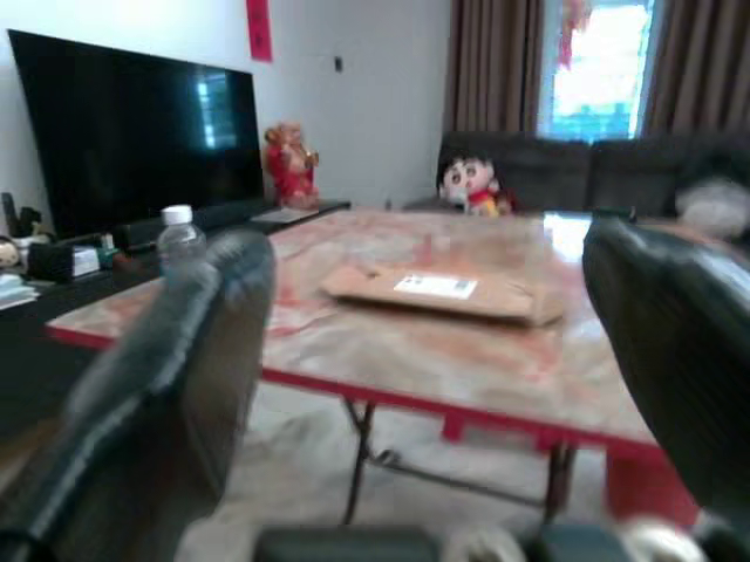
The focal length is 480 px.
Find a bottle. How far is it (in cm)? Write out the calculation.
Pixel: (181, 245)
Edges: (157, 243), (203, 234)
Span in the image = √((203 − 157)² + (243 − 234)²) = 47 px
True span ≈ 5.7 cm
Distance from the camera = focal length × true span / span in the image = 480 × 5.7 / 47 = 58.2 cm
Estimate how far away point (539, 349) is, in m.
0.477
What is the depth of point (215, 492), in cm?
7.4
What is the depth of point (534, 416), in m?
0.370
